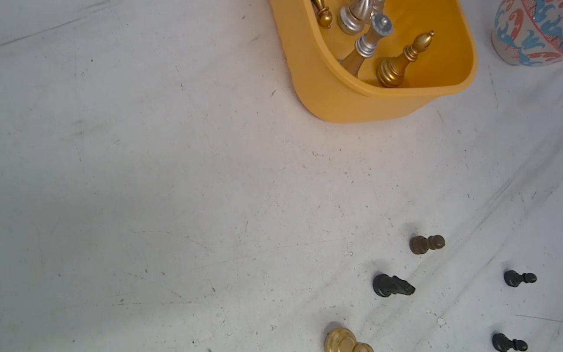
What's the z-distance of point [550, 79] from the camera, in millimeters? approximately 445 millimeters
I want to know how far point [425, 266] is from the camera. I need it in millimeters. approximately 267 millimeters
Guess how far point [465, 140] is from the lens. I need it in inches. approximately 13 inches
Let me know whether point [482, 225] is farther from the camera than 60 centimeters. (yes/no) no
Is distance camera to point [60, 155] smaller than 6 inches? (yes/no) no
